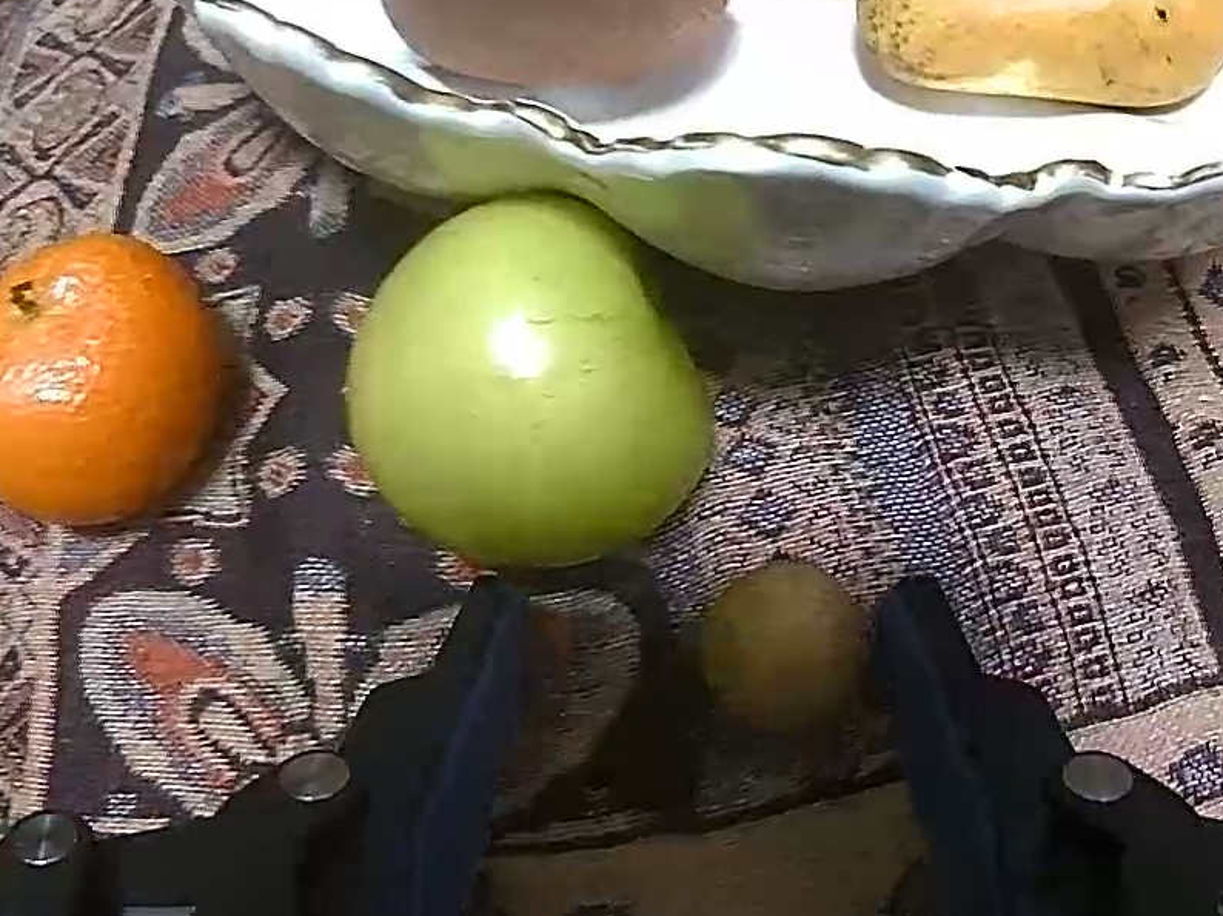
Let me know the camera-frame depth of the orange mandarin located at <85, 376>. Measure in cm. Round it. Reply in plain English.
That's 12 cm.
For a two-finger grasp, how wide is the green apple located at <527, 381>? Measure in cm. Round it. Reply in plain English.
Roughly 4 cm.
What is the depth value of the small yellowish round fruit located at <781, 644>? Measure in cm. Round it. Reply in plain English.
Estimated at 11 cm.
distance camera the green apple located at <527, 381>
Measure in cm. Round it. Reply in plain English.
Roughly 11 cm from the viewpoint.
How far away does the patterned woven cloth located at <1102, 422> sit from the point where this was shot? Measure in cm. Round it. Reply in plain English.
I'd say 15 cm.
